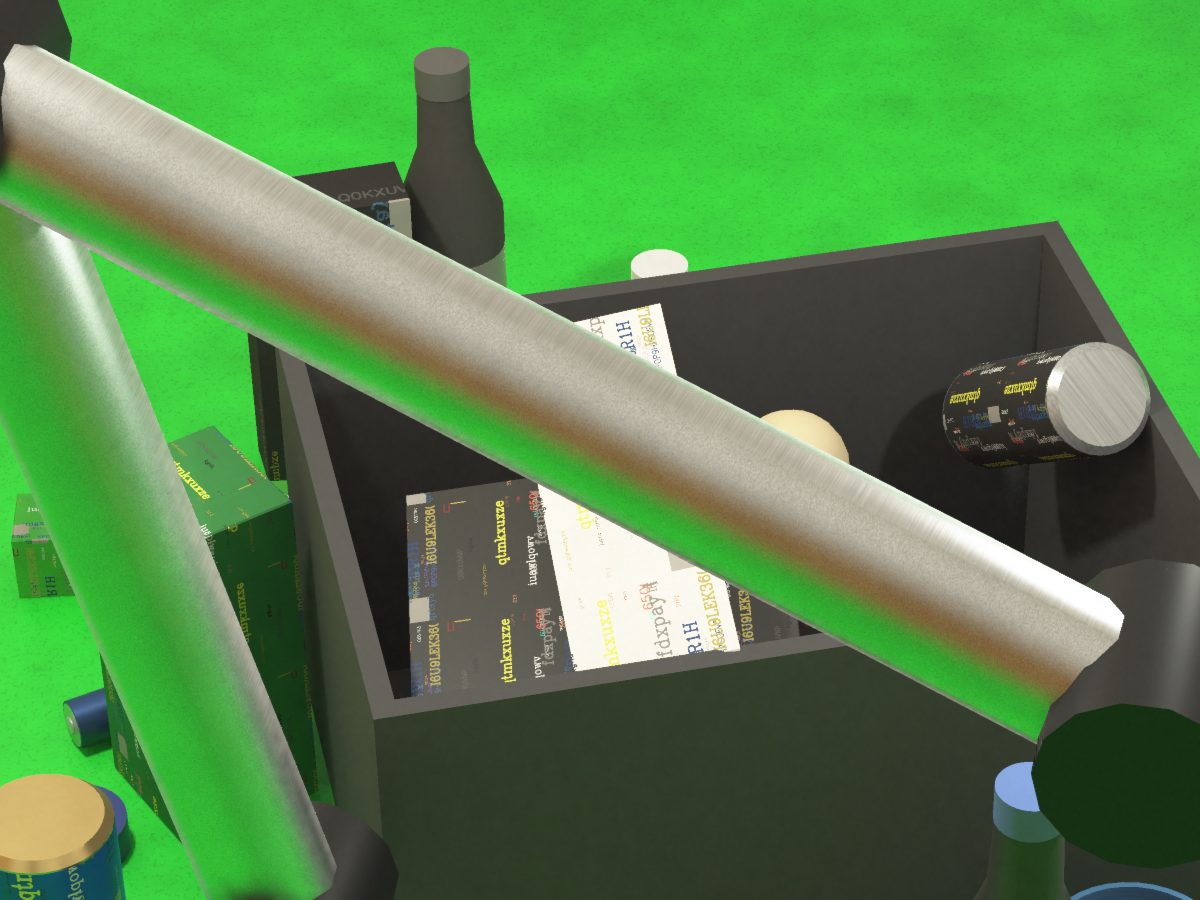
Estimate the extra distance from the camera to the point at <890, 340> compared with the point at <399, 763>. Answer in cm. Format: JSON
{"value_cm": 29}
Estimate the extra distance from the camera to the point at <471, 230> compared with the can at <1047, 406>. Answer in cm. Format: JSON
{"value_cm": 30}
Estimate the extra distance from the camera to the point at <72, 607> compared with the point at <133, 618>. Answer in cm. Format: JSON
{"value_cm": 56}
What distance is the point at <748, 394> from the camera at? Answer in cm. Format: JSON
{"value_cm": 182}
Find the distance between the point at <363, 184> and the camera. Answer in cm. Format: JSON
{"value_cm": 194}
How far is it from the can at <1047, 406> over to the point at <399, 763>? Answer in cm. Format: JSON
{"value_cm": 36}
